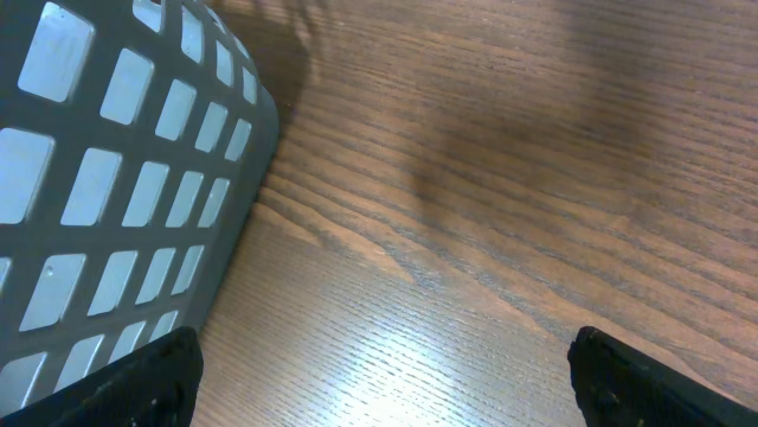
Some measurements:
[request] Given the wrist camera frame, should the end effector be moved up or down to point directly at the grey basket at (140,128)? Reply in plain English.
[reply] Up, in the camera frame.
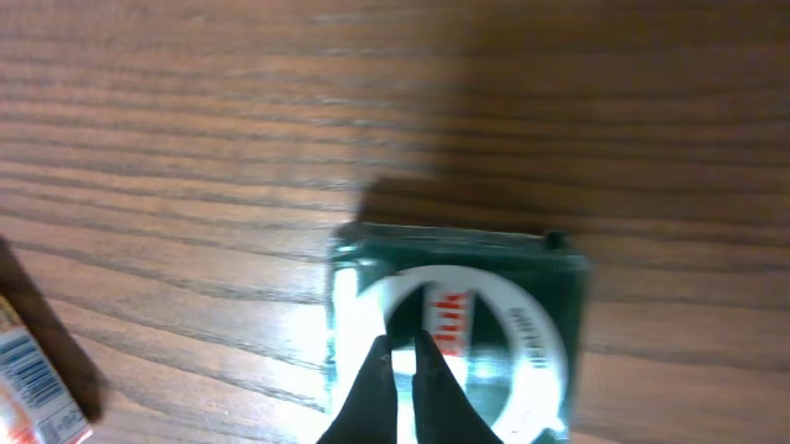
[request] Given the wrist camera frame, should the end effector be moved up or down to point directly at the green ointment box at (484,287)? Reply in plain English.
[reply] Up, in the camera frame.
